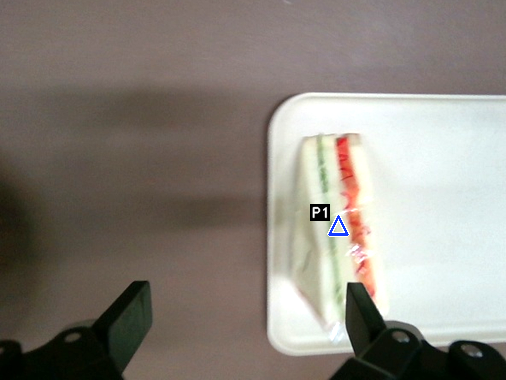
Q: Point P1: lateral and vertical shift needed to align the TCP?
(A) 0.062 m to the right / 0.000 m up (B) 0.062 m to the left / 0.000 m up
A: A
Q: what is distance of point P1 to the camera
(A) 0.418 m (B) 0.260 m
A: B
